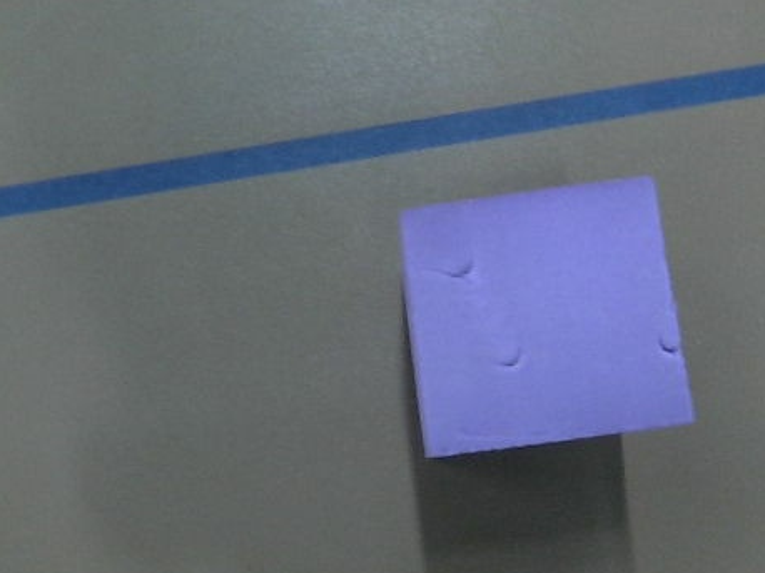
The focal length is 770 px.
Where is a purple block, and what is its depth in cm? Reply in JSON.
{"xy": [543, 326], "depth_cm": 18.0}
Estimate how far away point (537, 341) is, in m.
0.179
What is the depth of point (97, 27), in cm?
25.5
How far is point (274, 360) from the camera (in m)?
0.243
